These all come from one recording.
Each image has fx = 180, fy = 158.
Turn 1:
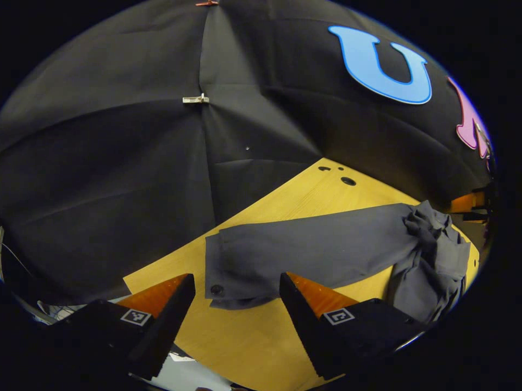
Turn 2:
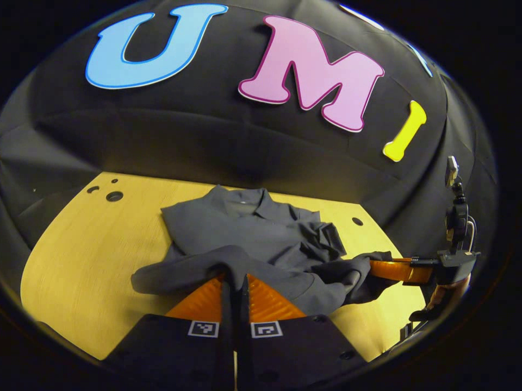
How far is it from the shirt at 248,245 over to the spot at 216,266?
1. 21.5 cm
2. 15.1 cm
1
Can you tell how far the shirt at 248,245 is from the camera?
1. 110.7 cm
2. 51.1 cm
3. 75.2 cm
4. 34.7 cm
4
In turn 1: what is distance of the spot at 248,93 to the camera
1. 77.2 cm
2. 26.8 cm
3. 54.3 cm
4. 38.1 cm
3
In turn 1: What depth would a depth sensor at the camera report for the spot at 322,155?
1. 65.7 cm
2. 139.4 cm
1
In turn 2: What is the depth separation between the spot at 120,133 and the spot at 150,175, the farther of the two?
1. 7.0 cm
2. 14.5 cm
2
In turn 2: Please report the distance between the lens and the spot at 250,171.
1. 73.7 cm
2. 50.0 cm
2
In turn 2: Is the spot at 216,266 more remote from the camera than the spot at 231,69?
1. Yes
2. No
2
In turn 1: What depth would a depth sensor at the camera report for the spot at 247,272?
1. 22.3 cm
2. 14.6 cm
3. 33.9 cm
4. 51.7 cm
1
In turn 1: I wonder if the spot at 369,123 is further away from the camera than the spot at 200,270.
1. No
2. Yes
2
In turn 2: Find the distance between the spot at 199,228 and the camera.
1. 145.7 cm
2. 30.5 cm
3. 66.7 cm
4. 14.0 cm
2
